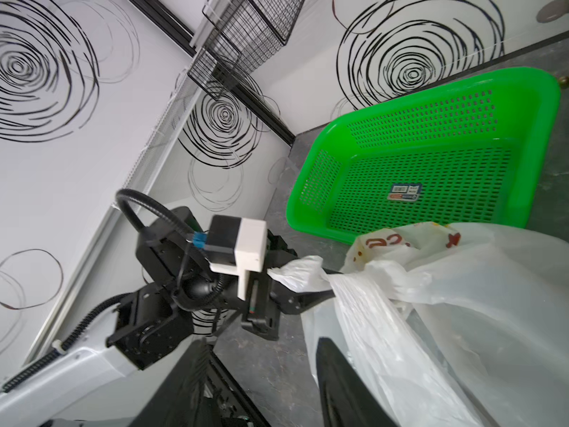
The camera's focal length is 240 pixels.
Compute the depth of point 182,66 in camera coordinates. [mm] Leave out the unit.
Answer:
672
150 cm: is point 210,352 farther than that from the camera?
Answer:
Nope
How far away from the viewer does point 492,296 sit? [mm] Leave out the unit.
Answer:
176
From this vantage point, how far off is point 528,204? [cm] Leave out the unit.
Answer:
26.2
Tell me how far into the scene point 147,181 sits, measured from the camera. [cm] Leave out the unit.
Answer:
54.8
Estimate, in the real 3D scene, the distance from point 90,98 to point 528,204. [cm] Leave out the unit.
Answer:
80.8
